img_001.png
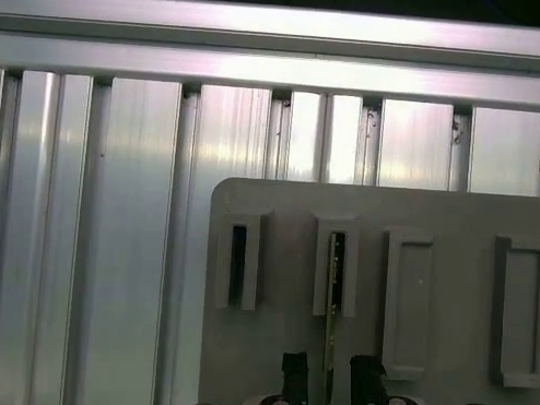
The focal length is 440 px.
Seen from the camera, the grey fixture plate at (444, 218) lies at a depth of 6.9 inches.
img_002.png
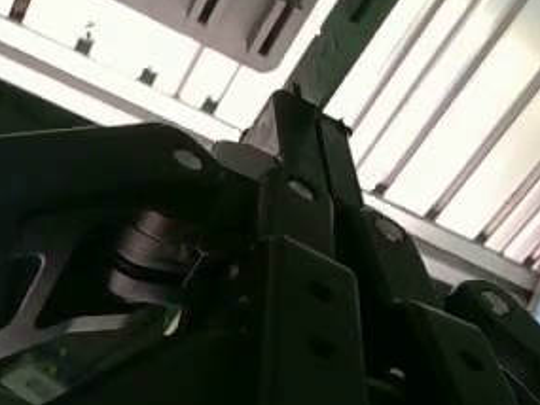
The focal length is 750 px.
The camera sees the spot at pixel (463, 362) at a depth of 3.7 inches.
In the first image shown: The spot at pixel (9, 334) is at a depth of 7.7 inches.
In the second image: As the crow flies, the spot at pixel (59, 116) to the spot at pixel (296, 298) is 51.4 inches.
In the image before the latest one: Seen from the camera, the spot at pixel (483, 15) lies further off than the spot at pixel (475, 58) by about 31.3 inches.
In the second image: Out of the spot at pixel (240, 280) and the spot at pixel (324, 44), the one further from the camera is the spot at pixel (324, 44).
